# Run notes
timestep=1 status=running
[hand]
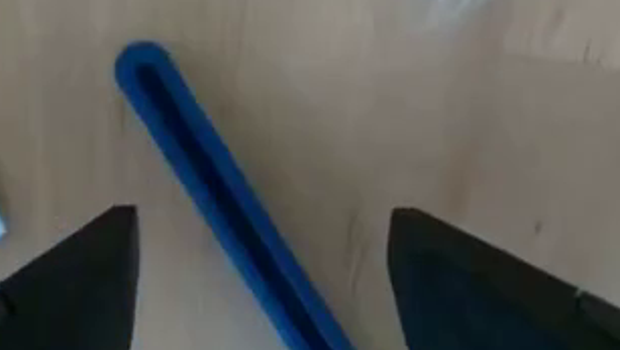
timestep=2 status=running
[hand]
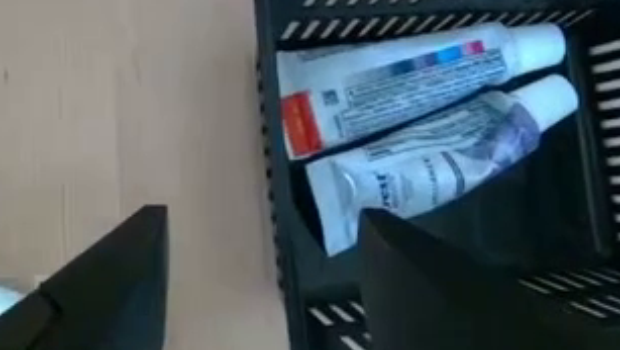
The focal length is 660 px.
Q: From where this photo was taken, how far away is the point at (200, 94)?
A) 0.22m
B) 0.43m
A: A
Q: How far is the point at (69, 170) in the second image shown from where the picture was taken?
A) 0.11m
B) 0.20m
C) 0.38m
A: B
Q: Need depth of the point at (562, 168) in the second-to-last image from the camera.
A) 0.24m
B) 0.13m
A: B
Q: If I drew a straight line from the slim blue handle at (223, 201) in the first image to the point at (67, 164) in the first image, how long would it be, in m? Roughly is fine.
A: 0.03m
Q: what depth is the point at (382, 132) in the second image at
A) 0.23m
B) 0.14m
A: A
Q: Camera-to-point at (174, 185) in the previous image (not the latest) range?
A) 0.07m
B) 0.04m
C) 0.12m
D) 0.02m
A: C
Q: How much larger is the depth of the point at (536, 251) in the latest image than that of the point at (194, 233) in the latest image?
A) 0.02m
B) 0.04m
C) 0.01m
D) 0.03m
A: B
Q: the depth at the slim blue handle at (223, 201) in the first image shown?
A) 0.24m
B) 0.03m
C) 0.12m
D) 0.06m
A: C
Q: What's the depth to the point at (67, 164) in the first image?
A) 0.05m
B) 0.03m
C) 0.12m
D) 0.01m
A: C
